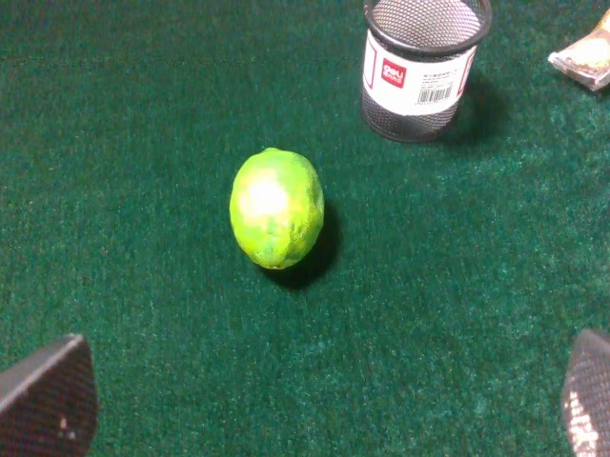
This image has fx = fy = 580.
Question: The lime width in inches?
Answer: 2.4 in

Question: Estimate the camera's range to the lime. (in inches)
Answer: 14.2 in

